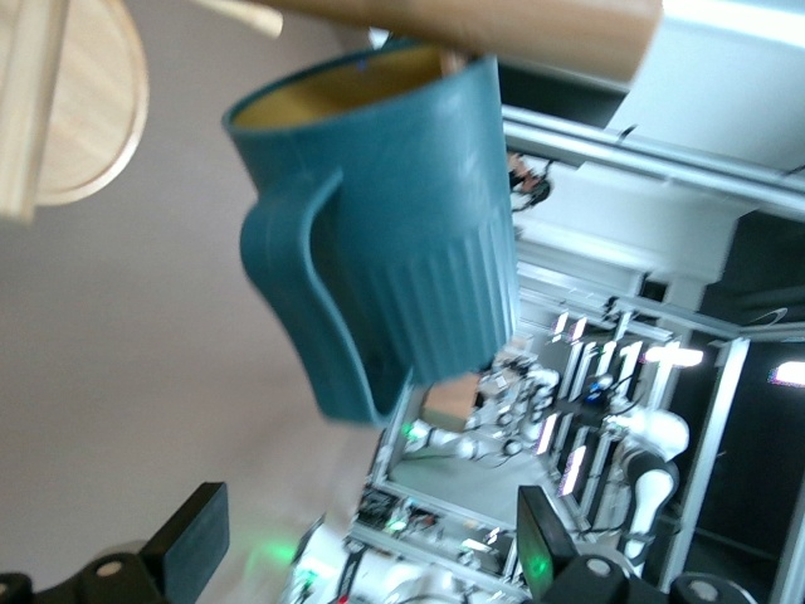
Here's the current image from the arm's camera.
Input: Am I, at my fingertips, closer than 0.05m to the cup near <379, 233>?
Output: no
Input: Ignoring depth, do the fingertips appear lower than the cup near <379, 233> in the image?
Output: yes
